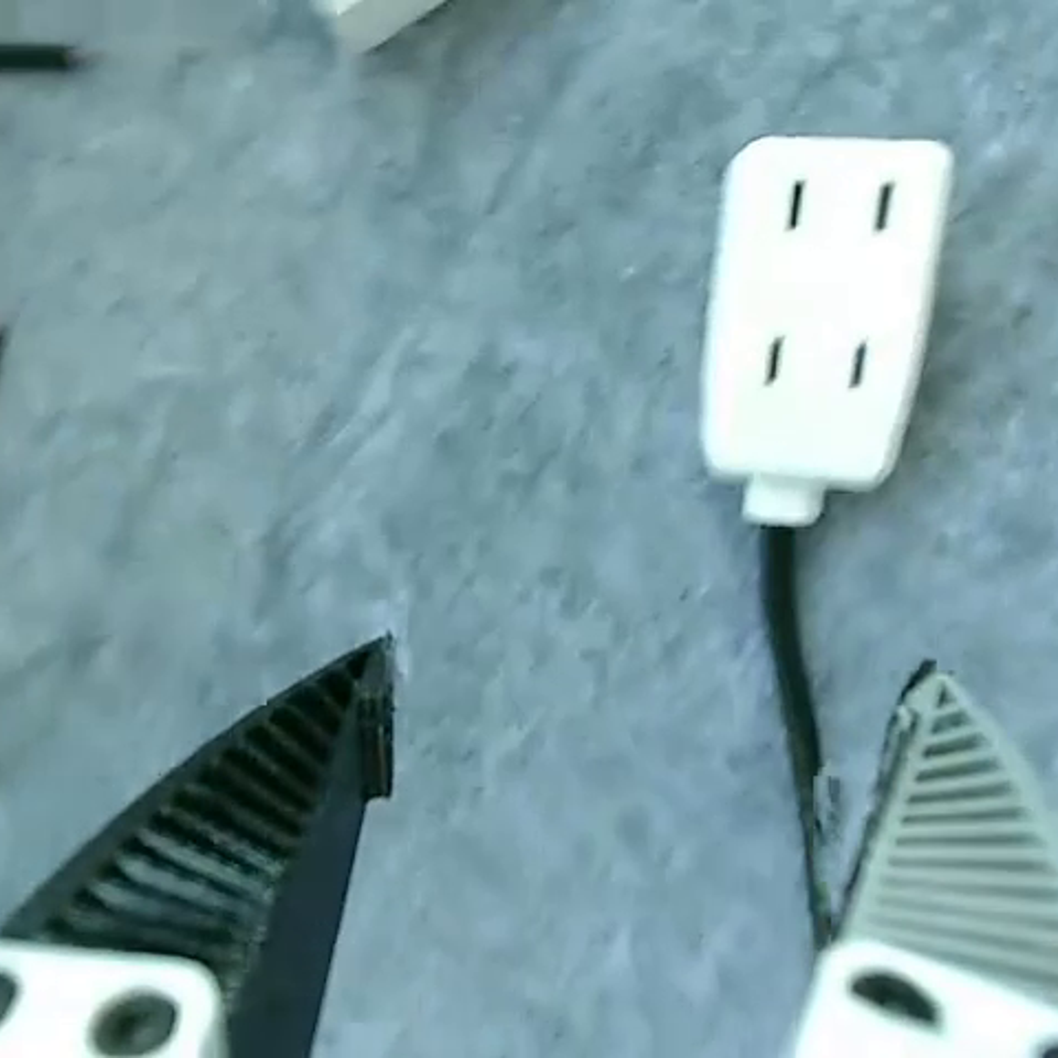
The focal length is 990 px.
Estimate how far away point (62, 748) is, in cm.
20.3
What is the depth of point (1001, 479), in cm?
17.1
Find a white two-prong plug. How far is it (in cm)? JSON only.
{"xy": [832, 221], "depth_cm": 14.4}
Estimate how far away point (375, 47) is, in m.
0.184
